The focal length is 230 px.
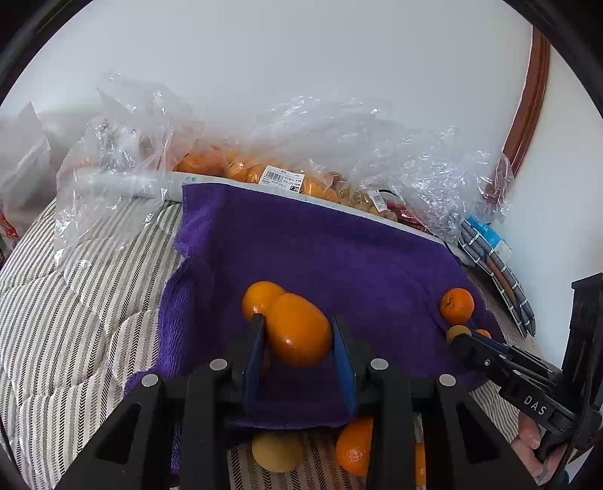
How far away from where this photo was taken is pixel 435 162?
0.327m

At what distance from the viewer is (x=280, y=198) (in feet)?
0.774

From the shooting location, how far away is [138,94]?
119mm

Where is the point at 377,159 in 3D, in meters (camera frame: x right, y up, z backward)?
(0.135, 0.174, -0.351)

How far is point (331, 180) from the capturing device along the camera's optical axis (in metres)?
0.336

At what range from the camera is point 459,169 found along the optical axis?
301 mm

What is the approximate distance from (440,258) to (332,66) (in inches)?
13.95

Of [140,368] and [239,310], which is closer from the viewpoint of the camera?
[140,368]

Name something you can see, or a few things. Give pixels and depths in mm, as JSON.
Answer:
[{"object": "round orange", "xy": [260, 298], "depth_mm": 139}, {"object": "oval orange fruit", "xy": [300, 330], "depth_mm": 103}, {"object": "purple towel", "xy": [320, 249], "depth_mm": 242}]

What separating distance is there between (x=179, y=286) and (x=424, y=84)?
0.490 metres

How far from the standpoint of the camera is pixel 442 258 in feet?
0.985

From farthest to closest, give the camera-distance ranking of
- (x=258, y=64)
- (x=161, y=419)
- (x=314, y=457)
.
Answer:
(x=258, y=64) → (x=314, y=457) → (x=161, y=419)

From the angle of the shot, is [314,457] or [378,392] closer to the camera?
[378,392]

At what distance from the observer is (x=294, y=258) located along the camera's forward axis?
0.218 meters

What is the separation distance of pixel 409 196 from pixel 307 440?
36.1 centimetres

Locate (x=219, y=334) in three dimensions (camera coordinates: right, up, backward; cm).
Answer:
(-4.9, -4.5, -13.3)

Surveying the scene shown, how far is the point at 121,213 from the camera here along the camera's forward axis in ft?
0.621

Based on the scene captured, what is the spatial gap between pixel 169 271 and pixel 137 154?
125 millimetres
